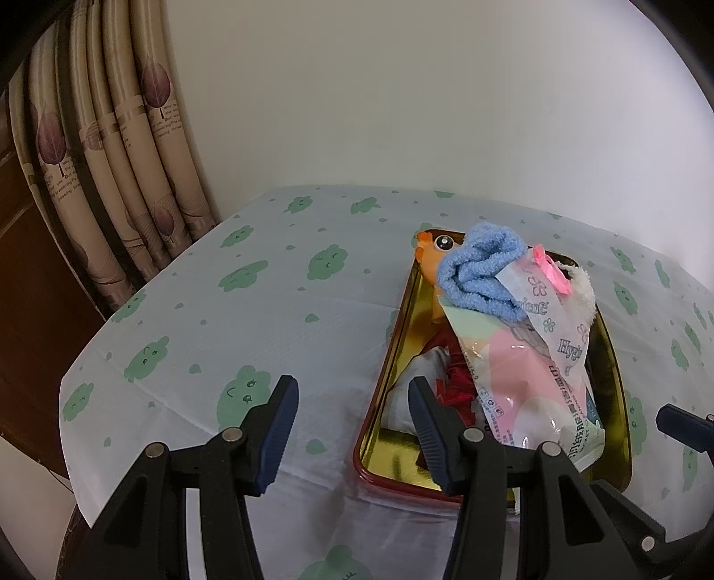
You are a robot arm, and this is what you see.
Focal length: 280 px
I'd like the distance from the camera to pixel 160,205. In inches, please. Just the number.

20.9

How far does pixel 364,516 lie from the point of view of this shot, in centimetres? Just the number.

13.0

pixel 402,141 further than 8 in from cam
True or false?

true

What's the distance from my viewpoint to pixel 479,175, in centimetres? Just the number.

39.1

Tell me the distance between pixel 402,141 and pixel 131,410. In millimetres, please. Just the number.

528

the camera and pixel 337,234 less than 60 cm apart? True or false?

true

